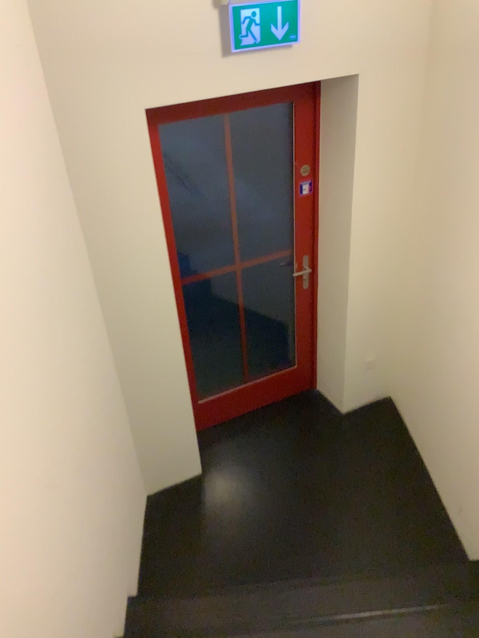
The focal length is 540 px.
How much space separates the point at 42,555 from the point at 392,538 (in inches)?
75.7

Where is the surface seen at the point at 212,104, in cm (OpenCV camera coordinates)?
(-12, -91, 235)

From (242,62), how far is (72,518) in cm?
184

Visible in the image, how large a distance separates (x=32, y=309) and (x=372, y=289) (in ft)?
7.06

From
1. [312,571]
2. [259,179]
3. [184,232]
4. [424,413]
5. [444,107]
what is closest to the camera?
[444,107]

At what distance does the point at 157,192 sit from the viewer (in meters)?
2.39

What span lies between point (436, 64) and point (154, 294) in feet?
5.44

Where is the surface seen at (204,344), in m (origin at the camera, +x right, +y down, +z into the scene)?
(-0.28, 0.26, 4.43)

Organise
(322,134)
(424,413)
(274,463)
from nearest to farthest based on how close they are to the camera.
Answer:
(322,134) < (424,413) < (274,463)

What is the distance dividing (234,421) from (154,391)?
0.97m

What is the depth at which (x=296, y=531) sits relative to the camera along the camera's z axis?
2857 mm

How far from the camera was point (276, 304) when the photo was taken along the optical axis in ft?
14.4

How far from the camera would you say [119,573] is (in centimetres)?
236

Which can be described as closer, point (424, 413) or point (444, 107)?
point (444, 107)

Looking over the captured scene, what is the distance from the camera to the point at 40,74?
1.88 metres

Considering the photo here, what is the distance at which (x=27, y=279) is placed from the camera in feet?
5.06

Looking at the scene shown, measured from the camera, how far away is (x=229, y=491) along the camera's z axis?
3.12 meters

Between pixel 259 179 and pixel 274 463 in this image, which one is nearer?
pixel 274 463

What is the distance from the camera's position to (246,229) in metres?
4.06

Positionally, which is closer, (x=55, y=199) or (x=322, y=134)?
(x=55, y=199)

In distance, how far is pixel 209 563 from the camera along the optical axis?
2717mm

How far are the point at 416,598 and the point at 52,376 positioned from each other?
1.80 m

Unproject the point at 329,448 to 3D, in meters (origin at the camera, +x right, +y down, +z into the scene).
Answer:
(0.57, 0.85, 3.35)
